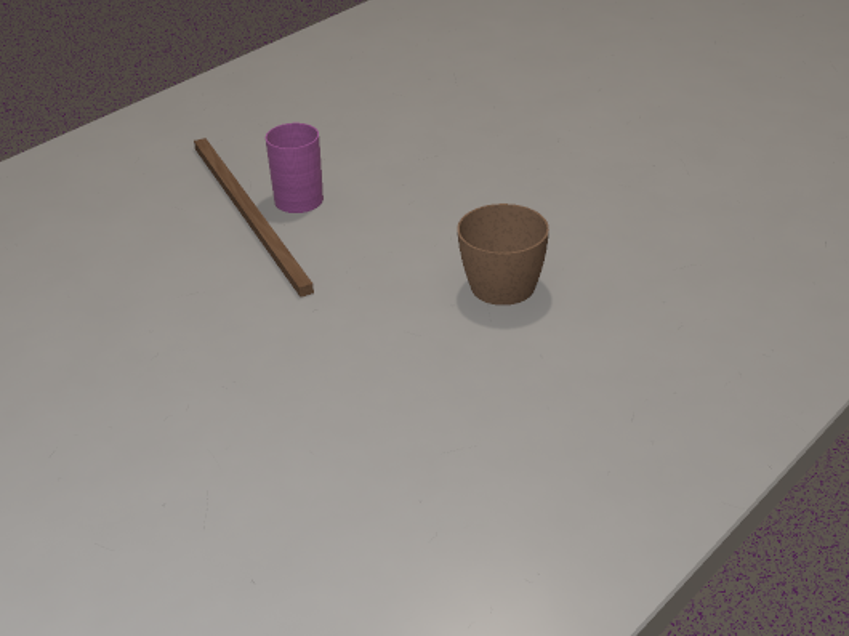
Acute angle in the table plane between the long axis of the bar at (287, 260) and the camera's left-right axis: 64 degrees
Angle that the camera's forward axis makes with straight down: 53 degrees
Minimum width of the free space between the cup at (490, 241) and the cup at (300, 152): 176 millimeters
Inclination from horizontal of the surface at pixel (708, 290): 0 degrees
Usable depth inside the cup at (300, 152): 66 millimeters
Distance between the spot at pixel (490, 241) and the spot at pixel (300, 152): 197 millimeters
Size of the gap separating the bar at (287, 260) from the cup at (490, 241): 127 millimeters
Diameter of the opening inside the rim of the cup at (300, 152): 46 millimeters
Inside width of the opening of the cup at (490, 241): 72 millimeters
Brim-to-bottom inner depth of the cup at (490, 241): 52 millimeters
